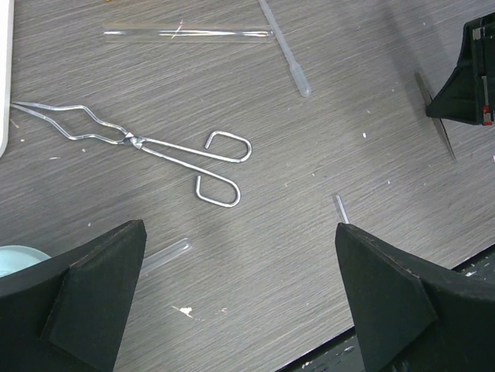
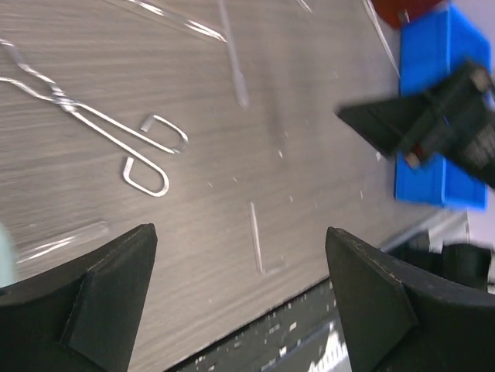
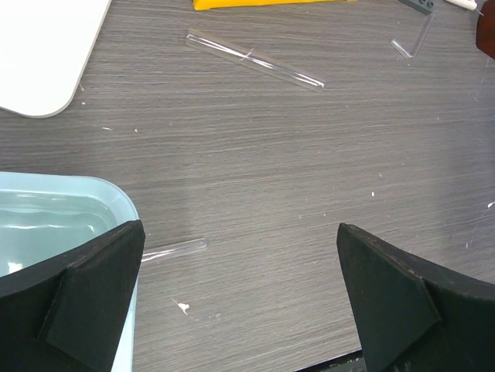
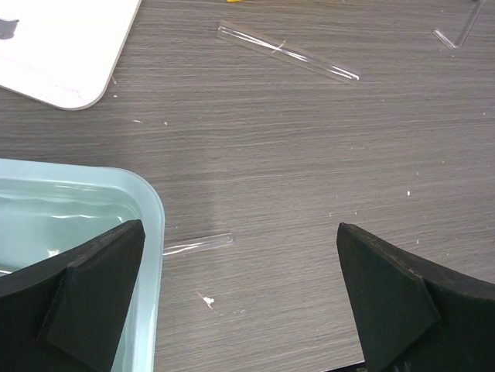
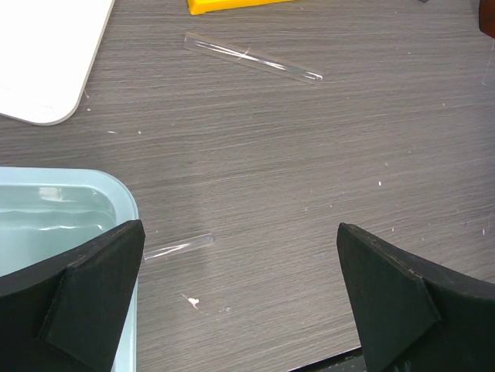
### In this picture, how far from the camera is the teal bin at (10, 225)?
12.0 in

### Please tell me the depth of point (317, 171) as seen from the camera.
16.4 in

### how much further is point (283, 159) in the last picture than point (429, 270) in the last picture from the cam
12.4 in

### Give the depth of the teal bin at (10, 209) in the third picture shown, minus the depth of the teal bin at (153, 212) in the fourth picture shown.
3.6 in

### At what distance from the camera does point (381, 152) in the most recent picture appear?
17.6 in

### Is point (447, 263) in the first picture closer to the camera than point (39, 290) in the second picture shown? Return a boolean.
False

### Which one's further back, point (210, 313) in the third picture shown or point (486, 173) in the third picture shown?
Point (486, 173) in the third picture shown

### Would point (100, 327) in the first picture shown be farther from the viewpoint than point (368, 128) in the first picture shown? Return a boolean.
False

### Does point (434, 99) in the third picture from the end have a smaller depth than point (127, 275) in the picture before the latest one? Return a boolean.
False

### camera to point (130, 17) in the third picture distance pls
13.9 in

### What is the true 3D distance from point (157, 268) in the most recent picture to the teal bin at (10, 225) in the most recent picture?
5.6 in

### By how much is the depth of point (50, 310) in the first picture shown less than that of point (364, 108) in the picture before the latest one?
13.2 in

